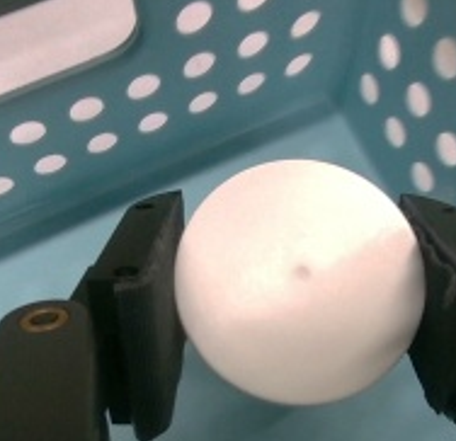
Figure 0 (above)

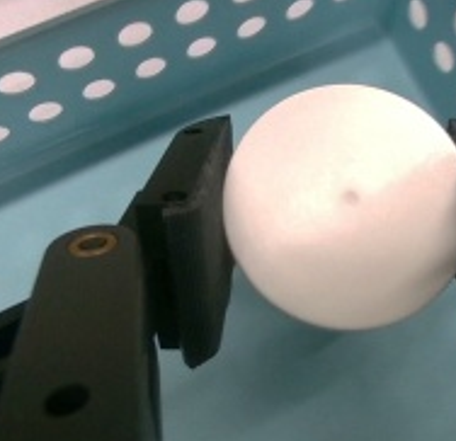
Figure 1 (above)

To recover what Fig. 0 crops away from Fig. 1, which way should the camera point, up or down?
down
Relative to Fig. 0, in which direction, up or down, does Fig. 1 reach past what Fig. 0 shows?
down
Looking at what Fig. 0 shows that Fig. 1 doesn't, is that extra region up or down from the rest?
up
